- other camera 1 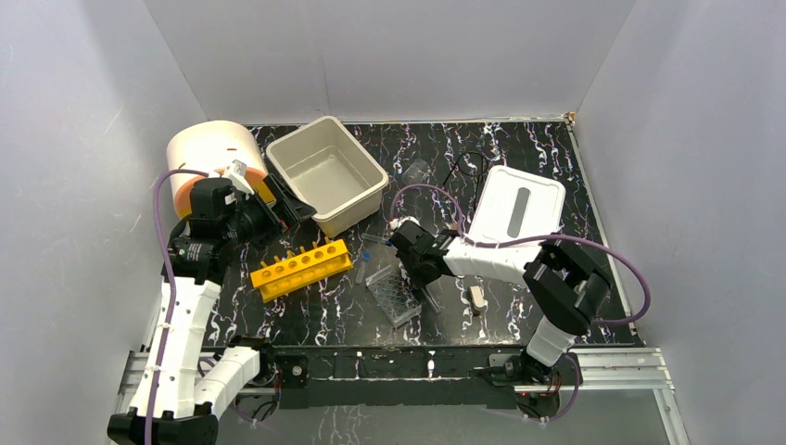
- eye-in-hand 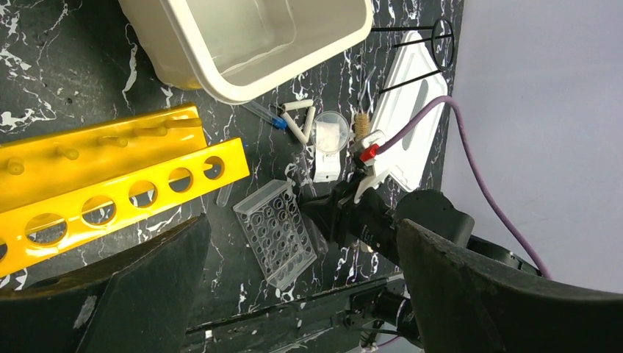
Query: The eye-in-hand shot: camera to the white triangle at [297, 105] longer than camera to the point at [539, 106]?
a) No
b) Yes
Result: a) No
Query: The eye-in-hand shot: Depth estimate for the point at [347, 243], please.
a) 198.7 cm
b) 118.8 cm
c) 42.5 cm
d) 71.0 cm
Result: c) 42.5 cm
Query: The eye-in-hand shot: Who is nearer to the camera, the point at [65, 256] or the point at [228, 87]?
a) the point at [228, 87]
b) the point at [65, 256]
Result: a) the point at [228, 87]
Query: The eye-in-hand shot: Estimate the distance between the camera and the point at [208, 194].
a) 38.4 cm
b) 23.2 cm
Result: a) 38.4 cm
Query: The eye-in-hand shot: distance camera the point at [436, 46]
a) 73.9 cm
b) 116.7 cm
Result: a) 73.9 cm
